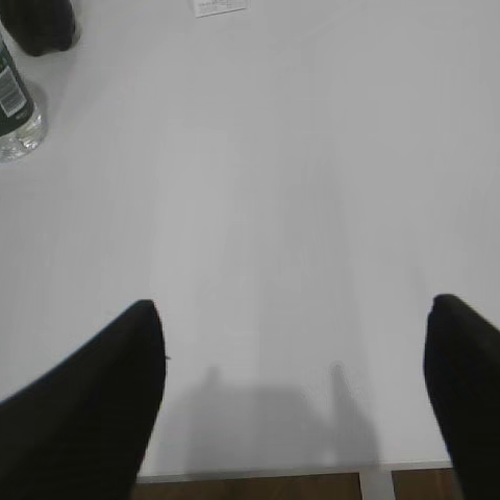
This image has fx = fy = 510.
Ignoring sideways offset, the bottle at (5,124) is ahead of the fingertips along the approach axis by 0.259 m.
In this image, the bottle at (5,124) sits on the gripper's left.
